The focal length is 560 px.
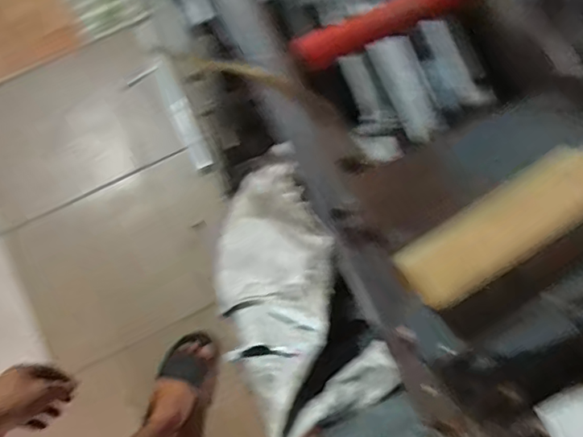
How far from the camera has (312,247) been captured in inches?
38.25

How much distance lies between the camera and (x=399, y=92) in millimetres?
817

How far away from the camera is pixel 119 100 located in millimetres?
1743

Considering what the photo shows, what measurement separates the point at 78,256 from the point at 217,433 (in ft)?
2.056

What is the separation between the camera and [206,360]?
1.442m

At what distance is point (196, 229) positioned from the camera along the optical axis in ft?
5.158

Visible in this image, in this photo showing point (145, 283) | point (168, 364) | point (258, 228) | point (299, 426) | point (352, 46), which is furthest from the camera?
point (145, 283)

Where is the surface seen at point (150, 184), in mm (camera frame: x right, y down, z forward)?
(-412, -99, 1639)

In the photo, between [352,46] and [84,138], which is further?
[84,138]

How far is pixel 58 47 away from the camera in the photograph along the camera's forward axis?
5.838 ft

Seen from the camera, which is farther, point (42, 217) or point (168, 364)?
point (42, 217)

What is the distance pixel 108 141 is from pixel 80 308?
50.5 cm

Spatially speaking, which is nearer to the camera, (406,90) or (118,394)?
(406,90)

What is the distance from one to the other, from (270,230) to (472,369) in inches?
21.33

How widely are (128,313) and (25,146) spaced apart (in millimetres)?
662

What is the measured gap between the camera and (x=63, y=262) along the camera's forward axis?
1.572 metres

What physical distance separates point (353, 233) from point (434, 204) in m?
0.085

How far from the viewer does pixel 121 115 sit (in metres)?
1.717

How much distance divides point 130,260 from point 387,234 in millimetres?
1153

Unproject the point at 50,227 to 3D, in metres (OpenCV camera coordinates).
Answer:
(-0.691, 0.025, 1.589)

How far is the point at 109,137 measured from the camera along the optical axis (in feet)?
5.532

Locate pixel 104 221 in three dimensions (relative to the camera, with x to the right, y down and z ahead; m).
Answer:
(-0.538, 0.009, 1.597)

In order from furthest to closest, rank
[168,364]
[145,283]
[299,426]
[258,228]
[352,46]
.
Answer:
[145,283] → [168,364] → [258,228] → [299,426] → [352,46]
